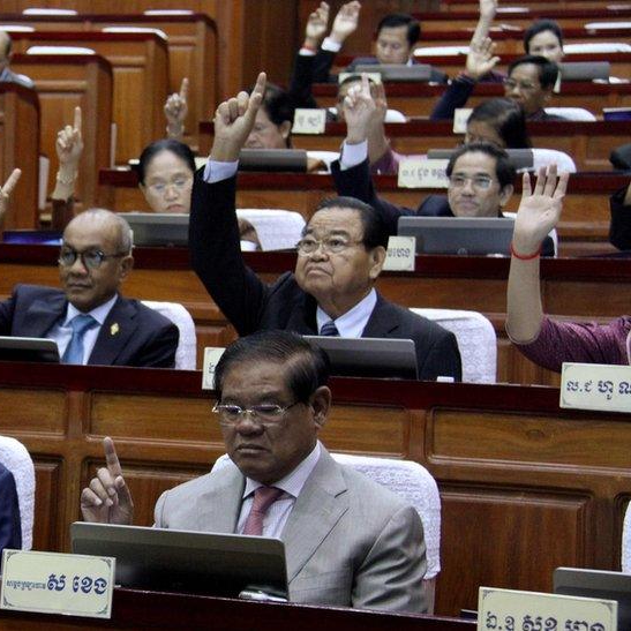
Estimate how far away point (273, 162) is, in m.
10.492
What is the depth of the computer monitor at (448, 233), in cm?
828.9
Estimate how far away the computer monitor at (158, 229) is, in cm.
869.5
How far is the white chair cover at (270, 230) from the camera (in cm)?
932.0
